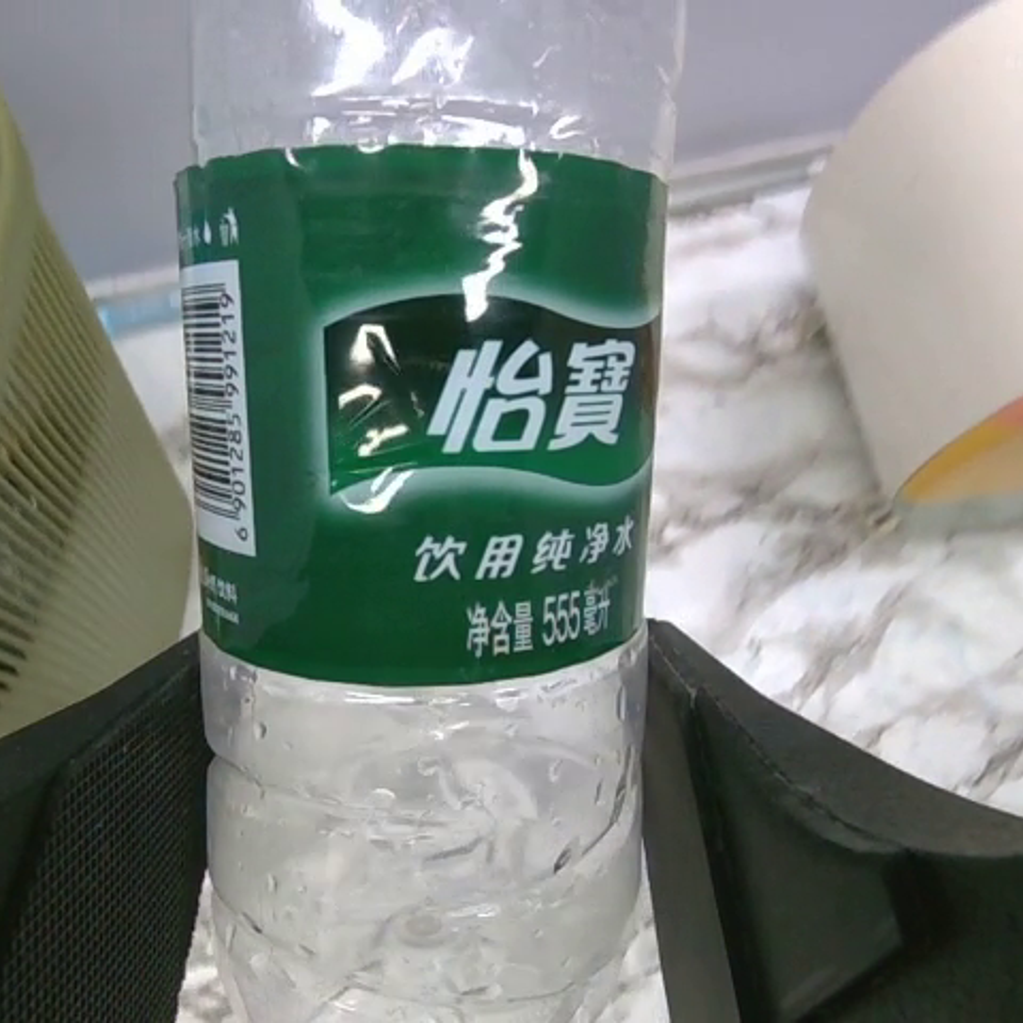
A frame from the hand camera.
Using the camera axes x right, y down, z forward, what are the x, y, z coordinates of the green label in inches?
(-0.2, -0.9, 3.7)
